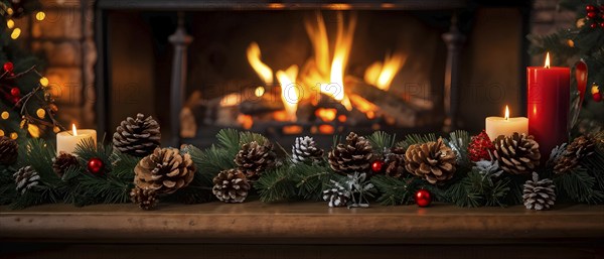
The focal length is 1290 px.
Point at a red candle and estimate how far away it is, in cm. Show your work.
Position in the image: (549, 105)
Endpoints: (548, 53), (548, 157)
Apparent size = 157 − 53 = 104 px
Real size ≈ 15.5 cm
Distance from the camera = focal length × real size ÷ apparent size = 1290 × 15.5 ÷ 104 = 192.3 cm
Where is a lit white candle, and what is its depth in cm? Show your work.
Position in the image: (505, 125)
Endpoints: (484, 127), (527, 123)
Apparent size = √((527 − 484)² + (127 − 123)²) = 43 px
Real size ≈ 6.6 cm
Distance from the camera = focal length × real size ÷ apparent size = 1290 × 6.6 ÷ 43 = 198.0 cm
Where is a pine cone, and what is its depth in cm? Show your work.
Position in the image: (164, 170)
Endpoints: (134, 177), (194, 165)
Apparent size = √((194 − 134)² + (177 − 165)²) = 61 px
Real size ≈ 9.0 cm
Distance from the camera = focal length × real size ÷ apparent size = 1290 × 9.0 ÷ 61 = 190.3 cm
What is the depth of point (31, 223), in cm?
184.4
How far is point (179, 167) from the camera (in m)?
1.887
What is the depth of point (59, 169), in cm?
192.1
